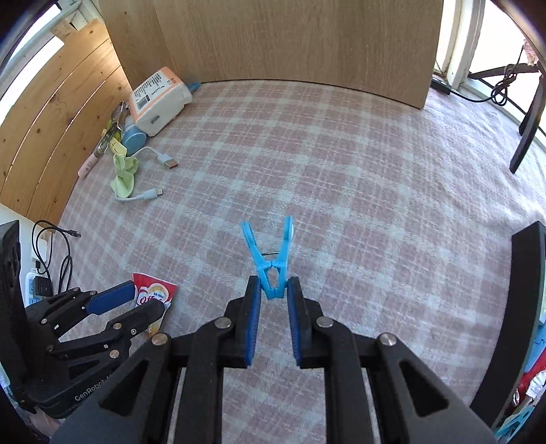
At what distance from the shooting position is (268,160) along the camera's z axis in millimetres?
189

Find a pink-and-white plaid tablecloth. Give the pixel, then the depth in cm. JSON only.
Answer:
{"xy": [358, 178], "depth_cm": 16.5}

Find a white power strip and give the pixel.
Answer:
(28, 288)

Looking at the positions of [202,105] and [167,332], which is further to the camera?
[202,105]

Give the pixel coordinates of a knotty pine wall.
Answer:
(51, 130)

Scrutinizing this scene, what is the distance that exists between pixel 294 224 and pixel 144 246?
15.6cm

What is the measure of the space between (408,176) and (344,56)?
0.150 m

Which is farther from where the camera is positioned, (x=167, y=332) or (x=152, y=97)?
(x=152, y=97)

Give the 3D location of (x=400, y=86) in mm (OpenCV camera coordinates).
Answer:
(141, -156, 162)

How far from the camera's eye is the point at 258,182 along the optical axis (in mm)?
183

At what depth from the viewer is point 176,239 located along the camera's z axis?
18.3cm

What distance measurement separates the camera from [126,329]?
11.6cm

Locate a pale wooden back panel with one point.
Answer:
(290,41)

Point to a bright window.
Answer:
(491, 44)

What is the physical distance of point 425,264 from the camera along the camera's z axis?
5.15 inches

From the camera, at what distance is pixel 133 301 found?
171mm

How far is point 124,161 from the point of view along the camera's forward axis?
0.204 meters

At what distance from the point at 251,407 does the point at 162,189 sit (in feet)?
0.760

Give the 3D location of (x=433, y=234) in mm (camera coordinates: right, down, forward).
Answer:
(131, 6, 136)

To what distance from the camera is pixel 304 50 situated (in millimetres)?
176

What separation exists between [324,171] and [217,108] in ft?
0.556

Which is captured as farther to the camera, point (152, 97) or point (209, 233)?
point (152, 97)
